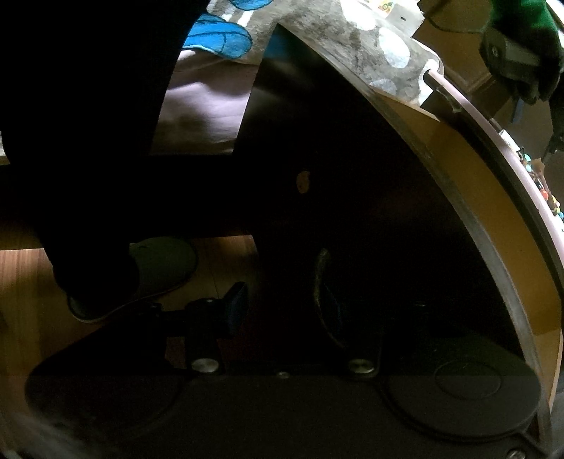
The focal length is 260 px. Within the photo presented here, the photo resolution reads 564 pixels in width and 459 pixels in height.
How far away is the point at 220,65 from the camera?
0.240 meters

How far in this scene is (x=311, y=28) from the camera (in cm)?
26.1

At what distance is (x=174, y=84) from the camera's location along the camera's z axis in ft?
0.776

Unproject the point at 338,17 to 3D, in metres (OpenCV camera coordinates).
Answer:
(0.073, -0.292, 0.263)

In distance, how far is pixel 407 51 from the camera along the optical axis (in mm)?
335

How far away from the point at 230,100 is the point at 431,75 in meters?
0.286

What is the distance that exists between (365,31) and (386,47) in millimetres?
50

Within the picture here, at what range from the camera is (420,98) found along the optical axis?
15.71 inches

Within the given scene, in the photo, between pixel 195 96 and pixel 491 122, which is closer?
pixel 195 96

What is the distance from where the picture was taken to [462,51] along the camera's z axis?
1.230 ft

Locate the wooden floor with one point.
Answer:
(21, 282)

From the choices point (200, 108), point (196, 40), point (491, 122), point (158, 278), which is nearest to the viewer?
point (196, 40)

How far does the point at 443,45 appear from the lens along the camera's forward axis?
1.331ft

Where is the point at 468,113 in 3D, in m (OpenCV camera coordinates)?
(0.237, -0.153, 0.250)

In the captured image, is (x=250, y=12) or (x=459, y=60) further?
(x=459, y=60)

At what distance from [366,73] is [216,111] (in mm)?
235

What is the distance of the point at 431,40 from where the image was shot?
1.401 ft

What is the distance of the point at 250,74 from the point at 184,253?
27.8cm
